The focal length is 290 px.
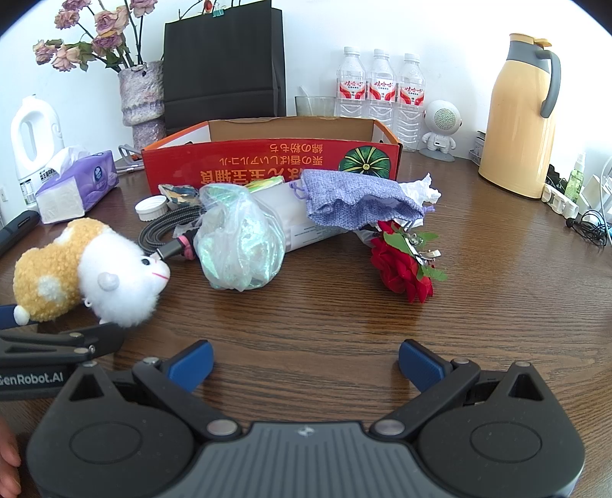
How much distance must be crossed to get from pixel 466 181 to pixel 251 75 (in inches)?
17.27

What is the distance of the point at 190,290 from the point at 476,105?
0.691m

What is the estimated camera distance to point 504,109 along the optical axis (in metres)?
0.368

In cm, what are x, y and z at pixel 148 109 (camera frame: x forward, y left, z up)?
(52.8, 35.7, 32.8)

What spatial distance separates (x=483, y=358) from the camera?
143 mm

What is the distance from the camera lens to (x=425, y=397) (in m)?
0.063

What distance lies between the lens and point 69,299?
0.155m

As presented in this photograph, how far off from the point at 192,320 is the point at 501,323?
21.7 centimetres

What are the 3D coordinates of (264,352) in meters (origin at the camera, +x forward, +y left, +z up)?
(0.154, 0.024, -0.058)

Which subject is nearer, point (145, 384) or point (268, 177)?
point (145, 384)

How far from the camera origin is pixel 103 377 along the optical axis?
6.3 cm

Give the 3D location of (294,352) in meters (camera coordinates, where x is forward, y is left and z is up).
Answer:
(0.154, 0.007, -0.058)

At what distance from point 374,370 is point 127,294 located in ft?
0.494

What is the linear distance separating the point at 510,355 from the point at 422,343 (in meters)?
0.066

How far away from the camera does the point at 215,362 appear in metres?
0.147

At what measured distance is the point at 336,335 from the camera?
0.165 metres

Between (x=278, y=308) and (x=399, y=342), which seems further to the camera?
(x=278, y=308)

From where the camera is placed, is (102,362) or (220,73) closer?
(102,362)

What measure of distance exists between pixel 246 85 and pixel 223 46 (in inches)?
4.14

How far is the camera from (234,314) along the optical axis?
17.9 centimetres

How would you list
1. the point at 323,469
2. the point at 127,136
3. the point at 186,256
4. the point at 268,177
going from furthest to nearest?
1. the point at 127,136
2. the point at 268,177
3. the point at 186,256
4. the point at 323,469

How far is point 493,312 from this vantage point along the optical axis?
17.5 centimetres

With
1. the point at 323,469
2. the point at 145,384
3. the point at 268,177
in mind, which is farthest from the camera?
the point at 268,177
